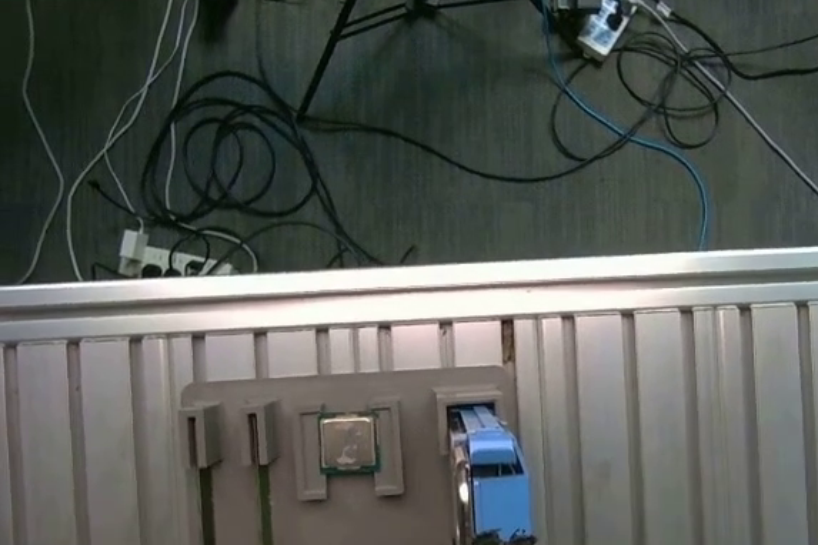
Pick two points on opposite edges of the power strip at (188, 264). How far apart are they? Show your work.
True size ≈ 22.3 cm
Endpoints: (120, 251), (231, 273)
Apparent size = √((231 − 120)² + (273 − 251)²) = 113 px
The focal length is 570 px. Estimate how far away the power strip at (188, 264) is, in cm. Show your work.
Depth = focal length × true size ÷ apparent size = 570 × 22.3 ÷ 113 = 112.5 cm
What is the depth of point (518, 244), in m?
1.197
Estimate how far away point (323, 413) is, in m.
0.344
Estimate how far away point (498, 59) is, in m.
1.196
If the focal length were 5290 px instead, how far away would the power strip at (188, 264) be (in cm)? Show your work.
Depth = focal length × true size ÷ apparent size = 5290 × 22.3 ÷ 113 = 1044.0 cm
